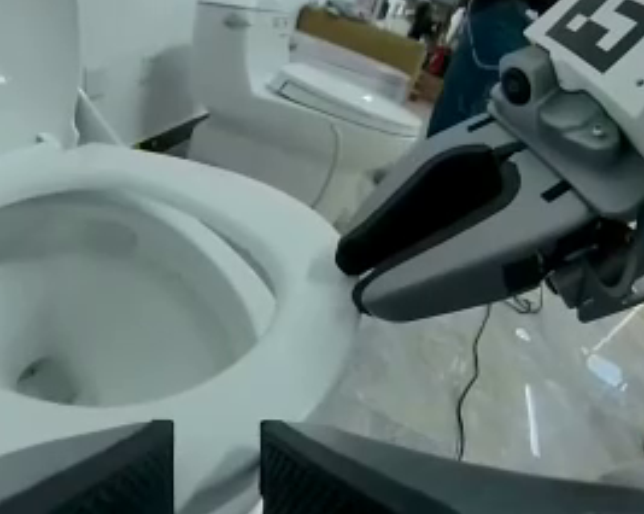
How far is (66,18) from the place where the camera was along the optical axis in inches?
12.09

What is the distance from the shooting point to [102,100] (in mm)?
870

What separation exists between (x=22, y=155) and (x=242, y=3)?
0.805 m

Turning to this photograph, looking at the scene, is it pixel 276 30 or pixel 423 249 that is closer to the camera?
pixel 423 249

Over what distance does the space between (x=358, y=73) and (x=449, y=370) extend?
54.51 inches

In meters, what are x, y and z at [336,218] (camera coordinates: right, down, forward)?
(0.054, -0.137, 1.327)

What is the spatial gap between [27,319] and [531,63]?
0.533 meters

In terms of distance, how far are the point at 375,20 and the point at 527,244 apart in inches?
99.50

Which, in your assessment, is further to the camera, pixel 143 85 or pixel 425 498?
pixel 143 85

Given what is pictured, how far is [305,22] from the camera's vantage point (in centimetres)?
210.1

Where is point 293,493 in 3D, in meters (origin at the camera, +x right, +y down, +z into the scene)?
(-0.005, 0.066, 0.093)

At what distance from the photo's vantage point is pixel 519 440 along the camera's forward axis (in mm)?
905

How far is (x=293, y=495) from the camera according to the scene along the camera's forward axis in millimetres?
93

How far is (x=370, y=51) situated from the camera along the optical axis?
2.079 metres

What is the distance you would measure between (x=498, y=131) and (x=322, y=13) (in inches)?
92.96

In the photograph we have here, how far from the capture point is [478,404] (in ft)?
3.090

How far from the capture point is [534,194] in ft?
0.490

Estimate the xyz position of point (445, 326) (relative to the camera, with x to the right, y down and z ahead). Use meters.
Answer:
(0.376, 0.209, 1.132)

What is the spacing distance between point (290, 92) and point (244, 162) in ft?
1.017

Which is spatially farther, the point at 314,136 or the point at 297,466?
the point at 314,136

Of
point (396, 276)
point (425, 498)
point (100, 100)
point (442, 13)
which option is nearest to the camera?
point (425, 498)

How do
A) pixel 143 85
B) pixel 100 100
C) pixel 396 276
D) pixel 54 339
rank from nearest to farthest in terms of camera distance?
1. pixel 396 276
2. pixel 54 339
3. pixel 100 100
4. pixel 143 85

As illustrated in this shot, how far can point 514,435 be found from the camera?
2.987 ft
